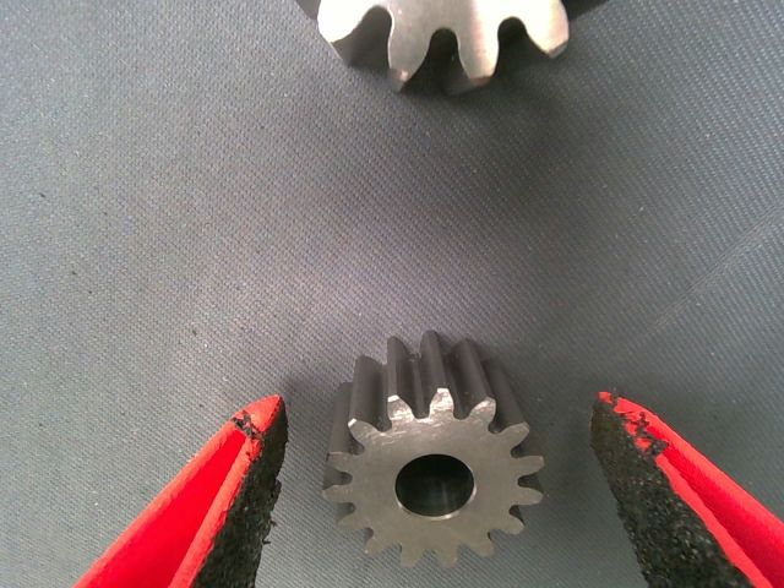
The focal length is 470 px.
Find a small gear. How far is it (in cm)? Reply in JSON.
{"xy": [429, 472], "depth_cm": 10.2}
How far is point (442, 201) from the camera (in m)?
0.097
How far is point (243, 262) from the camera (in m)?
0.101
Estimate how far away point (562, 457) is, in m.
0.119
